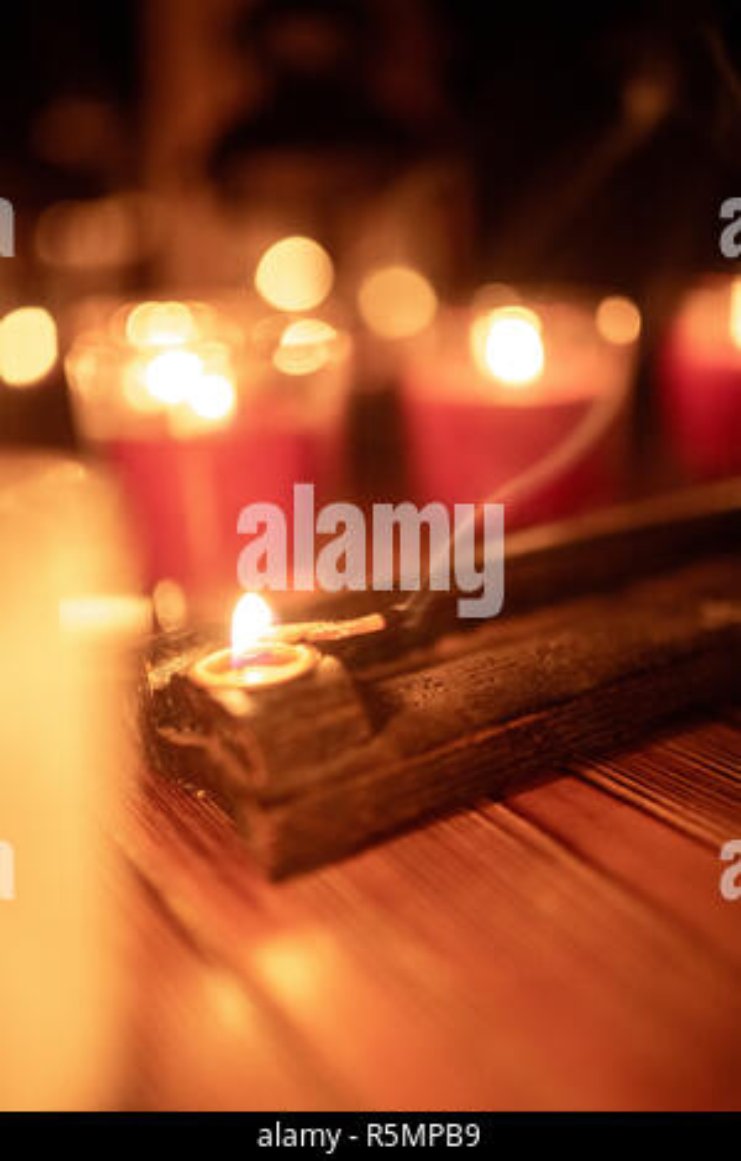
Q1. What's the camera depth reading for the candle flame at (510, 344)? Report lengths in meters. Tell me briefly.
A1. It's roughly 0.385 metres from the lens.

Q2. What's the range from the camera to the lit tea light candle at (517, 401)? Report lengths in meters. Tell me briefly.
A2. It's 0.370 metres away.

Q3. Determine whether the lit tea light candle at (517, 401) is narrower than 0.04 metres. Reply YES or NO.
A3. NO

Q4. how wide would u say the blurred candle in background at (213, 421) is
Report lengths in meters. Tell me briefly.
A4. The blurred candle in background at (213, 421): about 0.068 metres.

